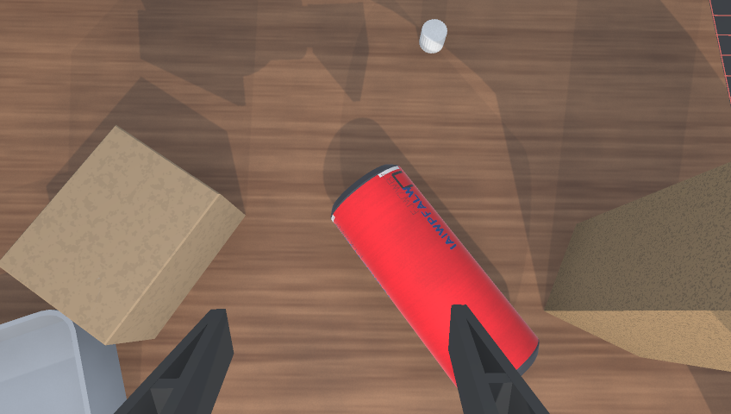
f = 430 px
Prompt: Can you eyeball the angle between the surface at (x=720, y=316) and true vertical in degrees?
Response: 0

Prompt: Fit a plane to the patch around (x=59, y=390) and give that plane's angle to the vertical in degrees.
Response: 90

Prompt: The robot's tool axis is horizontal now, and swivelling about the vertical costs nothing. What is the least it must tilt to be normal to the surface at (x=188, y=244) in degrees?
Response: 0

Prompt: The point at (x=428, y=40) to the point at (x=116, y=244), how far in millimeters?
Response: 237

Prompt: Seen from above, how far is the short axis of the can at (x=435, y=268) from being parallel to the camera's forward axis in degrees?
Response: 53

